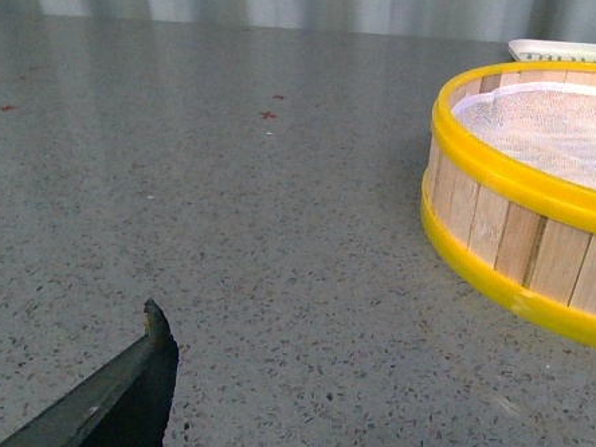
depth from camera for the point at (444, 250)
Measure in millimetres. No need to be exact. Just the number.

258

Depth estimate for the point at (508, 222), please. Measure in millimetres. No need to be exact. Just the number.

217

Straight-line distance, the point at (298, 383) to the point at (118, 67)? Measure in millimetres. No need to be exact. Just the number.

456

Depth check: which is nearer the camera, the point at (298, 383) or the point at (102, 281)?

point at (298, 383)

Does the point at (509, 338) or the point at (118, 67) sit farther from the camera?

point at (118, 67)

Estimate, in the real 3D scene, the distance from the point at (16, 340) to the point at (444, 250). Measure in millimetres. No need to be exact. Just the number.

189

